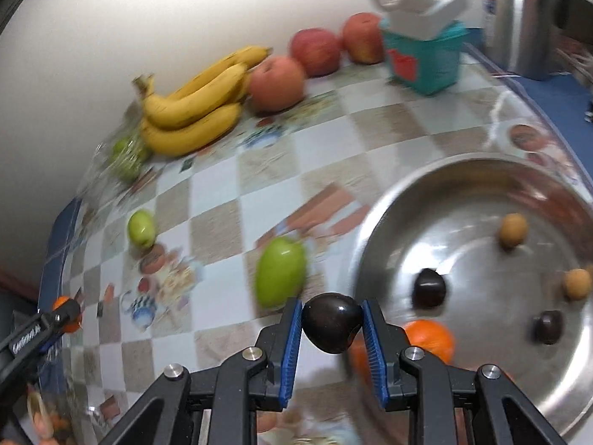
Scanning the photo from the right edge inward, does the orange located at (430, 339) show up later than the dark plum? Return JSON. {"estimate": "no"}
Suppose the orange located at (430, 339) is rotated so it points at the dark plum. Does it then point left or right in the camera's view? Return JSON. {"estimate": "left"}
